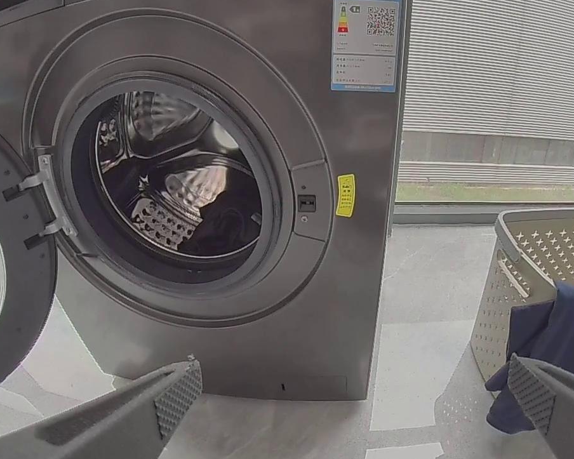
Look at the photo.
From this vantage point, how far off is the spot at (247,458)? (in cm) Answer in JSON. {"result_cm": 55.8}
Order the spot at (463,189) and the spot at (164,51) by distance to the camera: which is closest? Answer in JSON. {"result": "spot at (164,51)"}
Guess how far the navy blue garment at (557,327) is from the lens. (in cm) Answer in JSON. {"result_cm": 36.5}
Next, the distance between the spot at (540,68) and the navy blue garment at (557,327). (in cm) Answer in JSON. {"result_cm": 101.6}
Pick the nearer of the spot at (462,252) and the spot at (555,224). Answer in JSON. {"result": "spot at (555,224)"}
Which would the camera see as farther away: the spot at (540,68) or the spot at (211,136)? Answer in JSON. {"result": "spot at (540,68)"}
